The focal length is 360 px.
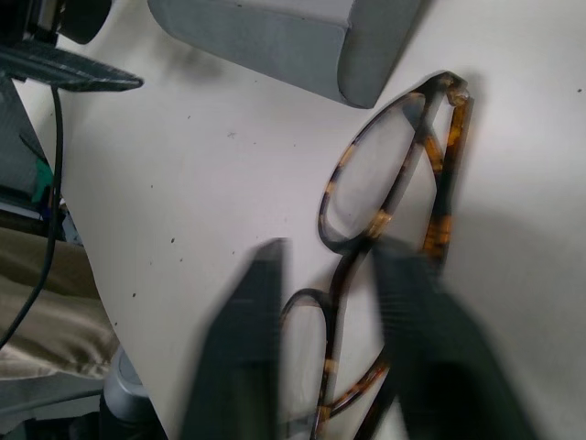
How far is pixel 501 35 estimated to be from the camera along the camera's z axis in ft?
0.366

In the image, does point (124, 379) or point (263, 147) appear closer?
point (263, 147)

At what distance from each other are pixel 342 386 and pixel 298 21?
0.409 ft

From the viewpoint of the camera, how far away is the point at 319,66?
5.04 inches

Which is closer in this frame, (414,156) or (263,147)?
(414,156)

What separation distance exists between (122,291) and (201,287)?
6.8cm

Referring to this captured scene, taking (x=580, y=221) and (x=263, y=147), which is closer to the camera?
(x=580, y=221)

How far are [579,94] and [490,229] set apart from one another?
43mm

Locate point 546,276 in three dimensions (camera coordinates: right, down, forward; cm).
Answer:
(6.7, 1.5, 9.2)

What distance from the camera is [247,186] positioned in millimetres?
168

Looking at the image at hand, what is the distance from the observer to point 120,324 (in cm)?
20.1

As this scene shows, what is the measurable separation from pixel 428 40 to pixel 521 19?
0.028 meters

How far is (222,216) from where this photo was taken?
17.3 cm

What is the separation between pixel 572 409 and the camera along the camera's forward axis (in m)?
0.083

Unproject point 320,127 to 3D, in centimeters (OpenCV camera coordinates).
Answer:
(1.3, -3.8, 15.0)

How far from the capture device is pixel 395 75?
13.3cm

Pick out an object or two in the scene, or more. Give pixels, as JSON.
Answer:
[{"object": "lenses", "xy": [381, 175]}]

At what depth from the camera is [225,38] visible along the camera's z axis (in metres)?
0.162
